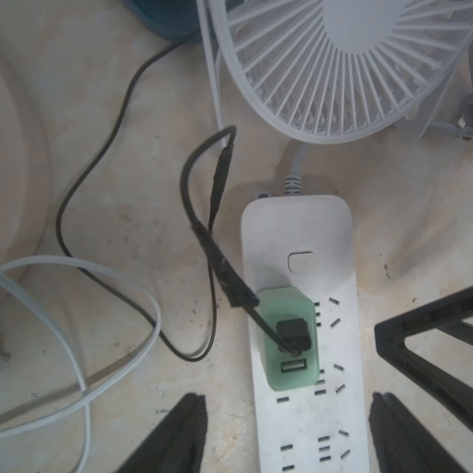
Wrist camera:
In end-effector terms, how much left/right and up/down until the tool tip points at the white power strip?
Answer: Roughly 0.9 inches right and 3.1 inches down.
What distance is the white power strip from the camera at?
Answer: That's 6.4 inches.
